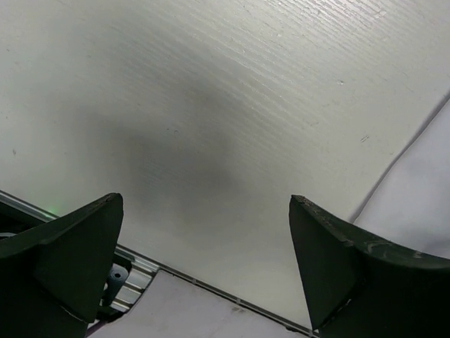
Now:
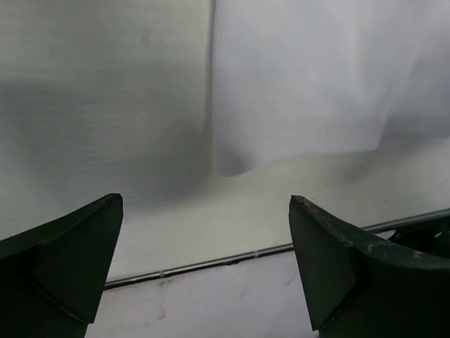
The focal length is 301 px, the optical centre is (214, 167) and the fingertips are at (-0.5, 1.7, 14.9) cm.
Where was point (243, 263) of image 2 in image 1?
[298, 335]
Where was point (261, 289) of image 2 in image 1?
out of view
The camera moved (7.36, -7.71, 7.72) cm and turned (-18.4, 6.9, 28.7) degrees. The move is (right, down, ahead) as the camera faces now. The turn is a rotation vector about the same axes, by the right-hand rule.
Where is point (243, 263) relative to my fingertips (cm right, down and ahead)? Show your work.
Same point in image 1: (298, 335)
Lens distortion: small
Without the rotation = (298, 335) rotated by (18.4, -6.9, -28.7) degrees = (295, 181)
Disparity in y = 181 − 263 = -82 px
Pixels from centre = 181 − 167 = 14 px
Depth = (focal length × move down − pixels from centre × move ahead) / disparity = (301 × (-7.71) − 14 × 7.72) / (-82) = (-2320.71 − 108.08) / (-82) = -2428.79 / (-82) = 29.6 cm
Right of the camera = (x − centre x) × depth / focal length = (243 − 214) × 29.6 / 301 = 2.9 cm
Down from the camera = (y − centre y) × depth / focal length = (263 − 167) × 29.6 / 301 = 9.4 cm
Offset = (right, down, depth) − fingertips = (2.9, 9.4, 29.6) − (-0.5, 1.7, 14.9) = (3.4, 7.7, 14.7) cm
Between the fingers? no
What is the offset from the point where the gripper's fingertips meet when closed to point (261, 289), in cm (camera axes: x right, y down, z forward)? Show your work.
Same point in image 1: out of view, so can't triangulate
Depth by eye ≈ 36.4 cm
Right of the camera = (x − centre x) × depth / focal length = (261 − 214) × 36.4 / 301 = 5.7 cm
Down from the camera = (y − centre y) × depth / focal length = (289 − 167) × 36.4 / 301 = 14.8 cm
Offset = (right, down, depth) − fingertips = (5.7, 14.8, 36.4) − (-0.5, 1.7, 14.9) = (6.2, 13.1, 21.5) cm
Between the fingers? no
